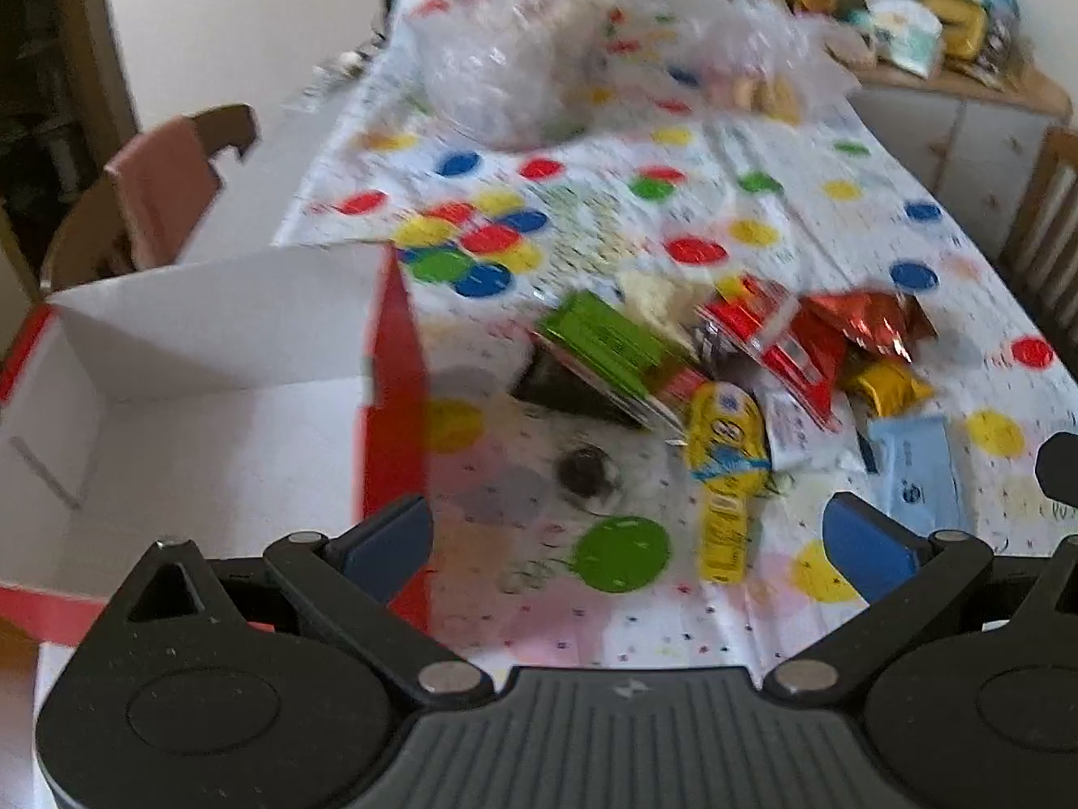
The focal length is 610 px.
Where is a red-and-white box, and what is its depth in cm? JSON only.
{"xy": [237, 403], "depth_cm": 35.6}
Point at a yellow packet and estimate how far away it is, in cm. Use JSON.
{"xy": [890, 385], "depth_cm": 37.3}
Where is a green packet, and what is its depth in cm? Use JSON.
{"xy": [629, 363], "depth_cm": 35.6}
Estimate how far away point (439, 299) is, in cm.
44.4
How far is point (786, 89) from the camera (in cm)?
67.7
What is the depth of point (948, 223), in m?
0.565
